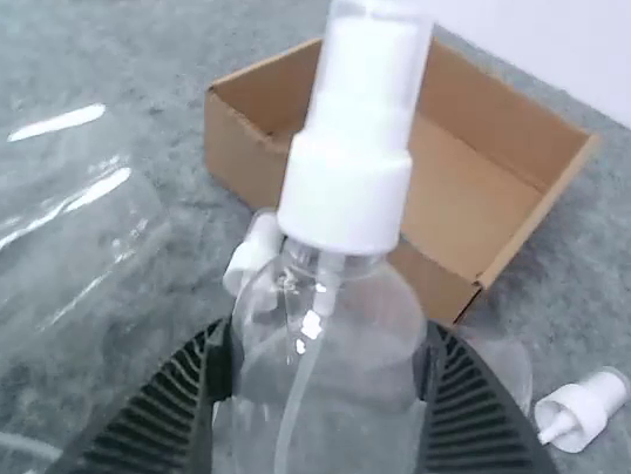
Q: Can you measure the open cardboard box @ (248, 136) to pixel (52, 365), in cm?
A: Around 12.8 cm.
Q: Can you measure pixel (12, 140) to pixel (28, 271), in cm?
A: Around 8.6 cm.
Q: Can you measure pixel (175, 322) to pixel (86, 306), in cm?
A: Around 3.8 cm.
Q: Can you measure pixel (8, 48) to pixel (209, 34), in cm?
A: Around 12.9 cm.
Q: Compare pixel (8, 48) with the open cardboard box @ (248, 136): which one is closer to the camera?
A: The open cardboard box @ (248, 136) is in front.
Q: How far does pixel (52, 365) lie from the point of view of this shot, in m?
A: That's 0.213 m.
